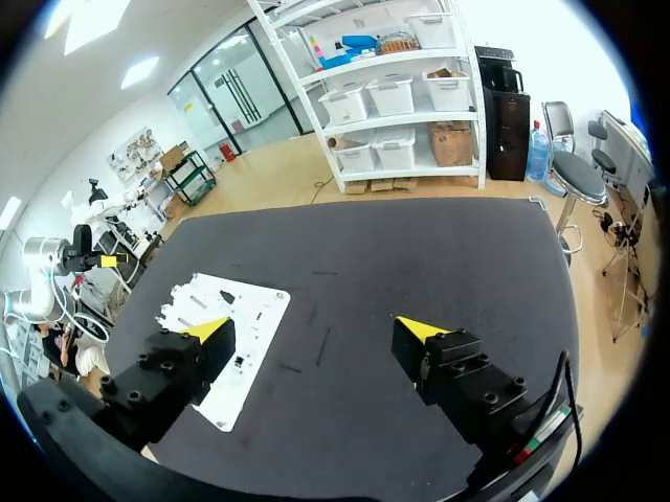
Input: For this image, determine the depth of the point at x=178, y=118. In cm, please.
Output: 307.5 cm
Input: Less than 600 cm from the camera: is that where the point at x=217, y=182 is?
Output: yep
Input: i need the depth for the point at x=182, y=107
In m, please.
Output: 2.942 m
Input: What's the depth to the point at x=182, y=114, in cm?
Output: 306.3 cm
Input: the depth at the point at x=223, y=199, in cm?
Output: 260.7 cm
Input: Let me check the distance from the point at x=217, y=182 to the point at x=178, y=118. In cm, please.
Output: 177.8 cm
